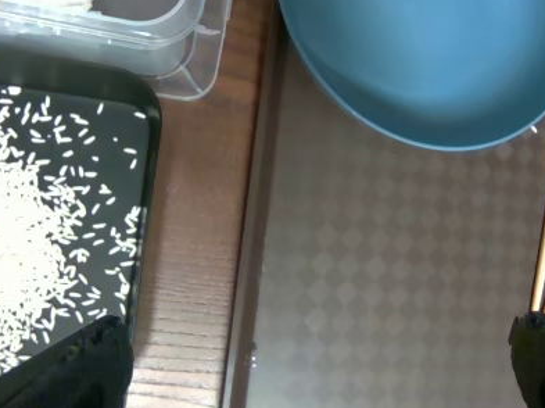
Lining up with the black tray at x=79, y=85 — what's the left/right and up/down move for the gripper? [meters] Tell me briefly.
Move 0.132 m to the left and 0.009 m up.
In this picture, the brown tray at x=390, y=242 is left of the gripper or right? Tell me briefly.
Right!
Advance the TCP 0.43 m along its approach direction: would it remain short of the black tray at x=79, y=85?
No
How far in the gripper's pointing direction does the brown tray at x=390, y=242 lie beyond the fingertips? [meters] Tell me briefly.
Something like 0.176 m.
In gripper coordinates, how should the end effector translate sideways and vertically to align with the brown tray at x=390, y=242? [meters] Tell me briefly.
It's 0.047 m to the right and 0.095 m down.
